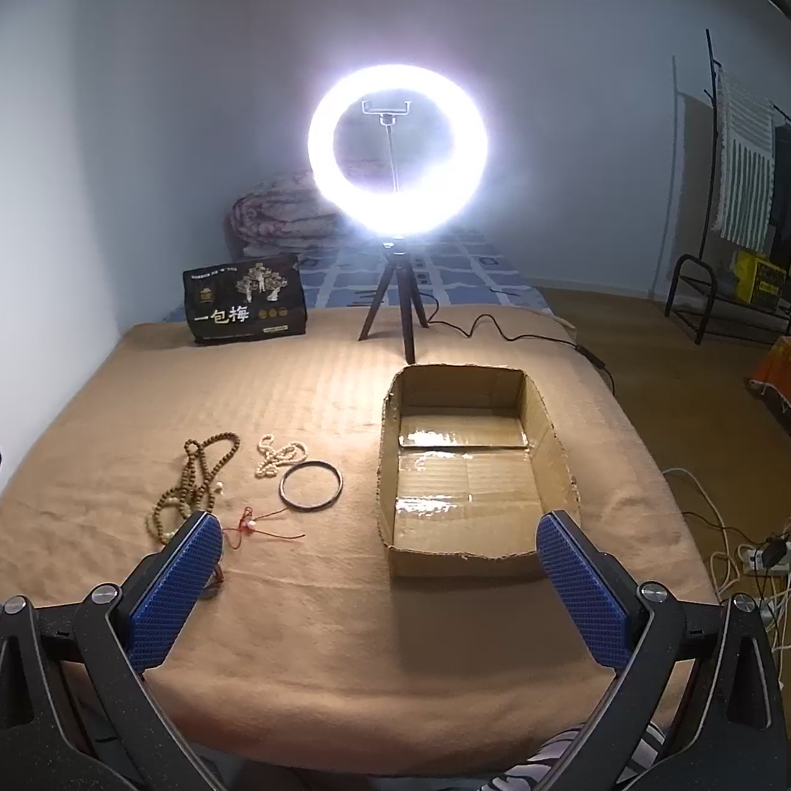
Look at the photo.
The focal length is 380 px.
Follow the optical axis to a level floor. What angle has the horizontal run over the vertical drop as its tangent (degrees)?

54°

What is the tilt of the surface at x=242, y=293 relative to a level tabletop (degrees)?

75°

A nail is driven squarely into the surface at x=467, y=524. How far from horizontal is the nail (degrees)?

89°

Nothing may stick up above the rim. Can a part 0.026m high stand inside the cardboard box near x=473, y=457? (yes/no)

yes

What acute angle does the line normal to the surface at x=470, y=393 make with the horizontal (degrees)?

9°

